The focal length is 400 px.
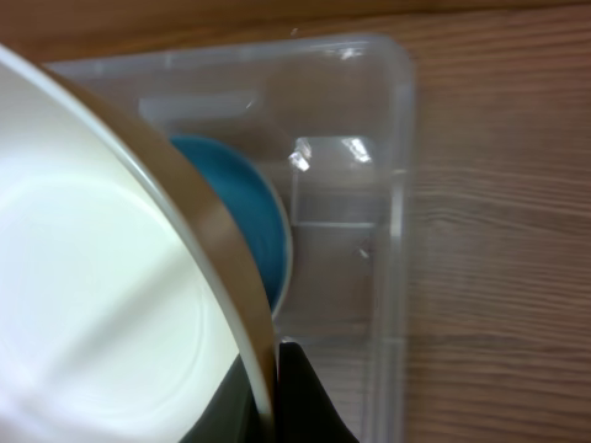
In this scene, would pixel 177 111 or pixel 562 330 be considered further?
pixel 562 330

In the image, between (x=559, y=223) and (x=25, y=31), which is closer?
(x=559, y=223)

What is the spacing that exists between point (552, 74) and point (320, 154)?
18.2 cm

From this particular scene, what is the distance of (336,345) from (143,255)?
0.739 ft

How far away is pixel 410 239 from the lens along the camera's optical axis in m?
0.32

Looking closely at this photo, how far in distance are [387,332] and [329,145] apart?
0.16m

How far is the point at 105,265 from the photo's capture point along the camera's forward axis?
14.5 centimetres

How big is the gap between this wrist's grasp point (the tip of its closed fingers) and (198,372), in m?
0.05

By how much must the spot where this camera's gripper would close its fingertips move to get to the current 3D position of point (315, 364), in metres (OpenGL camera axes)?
(0.023, -0.084, -0.236)

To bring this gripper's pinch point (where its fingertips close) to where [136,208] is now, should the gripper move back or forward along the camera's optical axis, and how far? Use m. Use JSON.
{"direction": "forward", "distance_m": 0.045}

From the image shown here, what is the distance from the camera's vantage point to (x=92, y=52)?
1.359ft

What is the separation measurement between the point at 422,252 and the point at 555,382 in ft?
0.41

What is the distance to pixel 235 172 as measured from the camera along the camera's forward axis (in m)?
0.28

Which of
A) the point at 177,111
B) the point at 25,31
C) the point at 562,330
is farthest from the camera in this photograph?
the point at 25,31

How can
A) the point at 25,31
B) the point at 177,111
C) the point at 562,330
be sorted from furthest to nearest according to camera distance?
the point at 25,31
the point at 562,330
the point at 177,111

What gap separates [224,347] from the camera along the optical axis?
5.23 inches

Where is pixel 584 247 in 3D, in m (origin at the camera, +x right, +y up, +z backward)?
(0.205, -0.019, -0.297)

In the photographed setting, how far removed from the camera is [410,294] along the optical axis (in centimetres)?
32.0

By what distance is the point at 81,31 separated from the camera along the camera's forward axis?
40.8 cm

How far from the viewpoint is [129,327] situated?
0.473ft

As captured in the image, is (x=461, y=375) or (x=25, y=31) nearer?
(x=461, y=375)

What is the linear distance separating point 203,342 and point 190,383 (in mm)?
16

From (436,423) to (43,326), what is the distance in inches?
11.06

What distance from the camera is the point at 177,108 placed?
0.27 m

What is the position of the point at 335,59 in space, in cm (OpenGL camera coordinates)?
(3.5, 14.2, -35.1)

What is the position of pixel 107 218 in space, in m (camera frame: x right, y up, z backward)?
(-0.070, 0.001, -0.143)

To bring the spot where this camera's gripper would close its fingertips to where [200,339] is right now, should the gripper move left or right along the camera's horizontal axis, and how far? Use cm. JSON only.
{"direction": "left", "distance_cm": 2.6}
